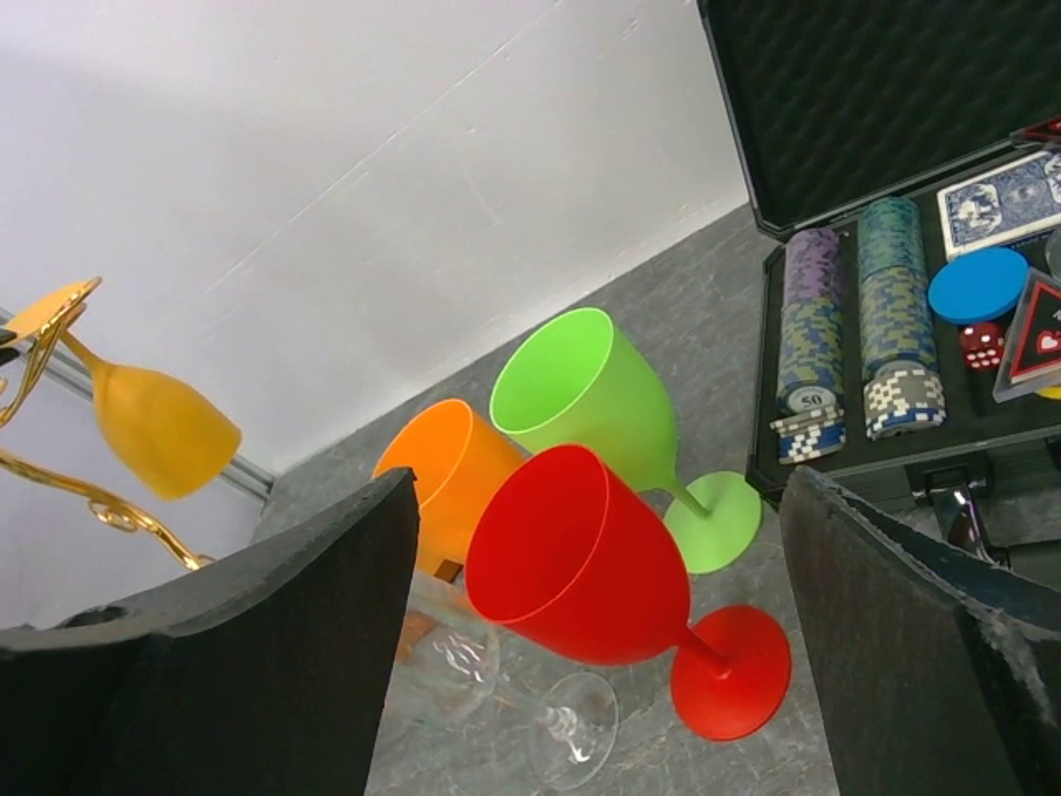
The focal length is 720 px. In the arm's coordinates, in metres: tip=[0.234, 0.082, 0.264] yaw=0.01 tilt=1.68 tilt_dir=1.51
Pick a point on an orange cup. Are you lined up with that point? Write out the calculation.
Orange cup: pixel (451, 498)
Spot straight below the gripper: (932, 771)
Gap right in the image: about -0.172 m
Gap up in the image: about 0.140 m
Image right, in the arm's axes = (cos(yaw), sin(yaw)) = (cos(0.01), sin(0.01)) = (1.000, 0.010)
Image up, in the arm's axes = (-sin(yaw), cos(yaw)) = (-0.010, 1.000)
Move = gap right * image right + gap up * image up = -0.172 * (1.000, 0.010) + 0.140 * (-0.010, 1.000) = (-0.173, 0.138) m
Target = tip + move = (0.234, 0.082) + (-0.173, 0.138) = (0.061, 0.220) m
Distance to move = sqrt((-0.173)^2 + 0.138^2) = 0.221 m
Lined up (within 0.02 m)? 0.221 >= 0.02, so no
